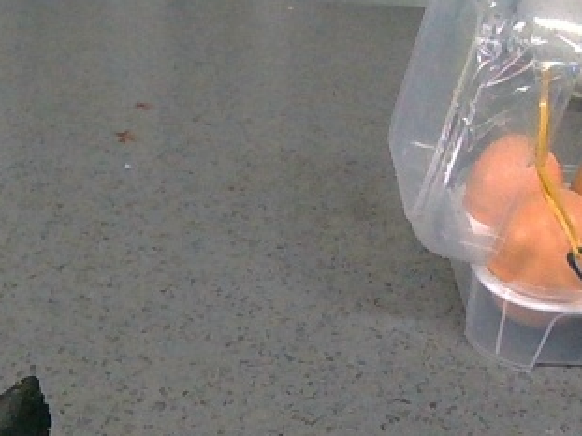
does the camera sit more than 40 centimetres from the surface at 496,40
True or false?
False.
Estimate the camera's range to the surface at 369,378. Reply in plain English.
I'd say 26.2 centimetres.
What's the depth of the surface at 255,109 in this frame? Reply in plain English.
Roughly 47.9 centimetres.
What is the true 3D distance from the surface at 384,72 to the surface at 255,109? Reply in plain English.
Just about 12.8 centimetres.
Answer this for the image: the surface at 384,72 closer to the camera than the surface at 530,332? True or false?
False.
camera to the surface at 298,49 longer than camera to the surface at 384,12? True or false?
False.
